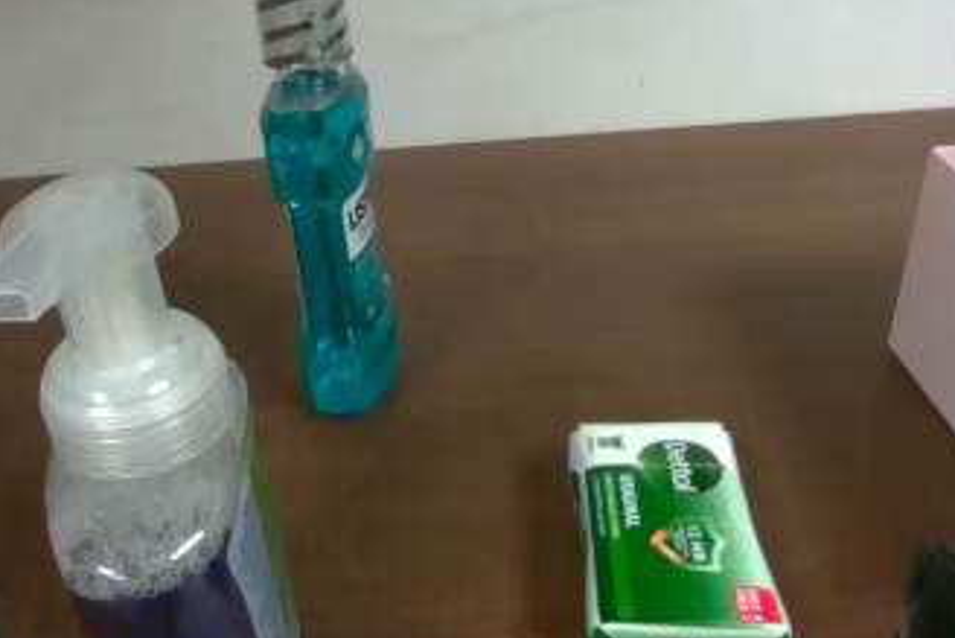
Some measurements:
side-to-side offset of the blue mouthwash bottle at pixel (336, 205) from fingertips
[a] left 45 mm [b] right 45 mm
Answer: [a] left 45 mm
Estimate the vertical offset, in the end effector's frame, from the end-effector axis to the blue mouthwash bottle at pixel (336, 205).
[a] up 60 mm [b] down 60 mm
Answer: [b] down 60 mm
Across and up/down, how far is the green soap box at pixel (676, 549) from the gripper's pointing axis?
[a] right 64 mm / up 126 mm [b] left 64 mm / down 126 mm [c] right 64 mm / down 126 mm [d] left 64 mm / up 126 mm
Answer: [c] right 64 mm / down 126 mm
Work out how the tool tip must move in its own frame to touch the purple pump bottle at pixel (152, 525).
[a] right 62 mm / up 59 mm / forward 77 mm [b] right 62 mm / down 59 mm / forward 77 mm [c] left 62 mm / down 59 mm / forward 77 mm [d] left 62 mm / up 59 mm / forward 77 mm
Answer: [c] left 62 mm / down 59 mm / forward 77 mm
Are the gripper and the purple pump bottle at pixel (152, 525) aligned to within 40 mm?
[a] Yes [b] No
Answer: [b] No
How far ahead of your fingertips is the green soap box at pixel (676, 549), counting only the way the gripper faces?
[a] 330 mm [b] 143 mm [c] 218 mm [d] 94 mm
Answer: [b] 143 mm
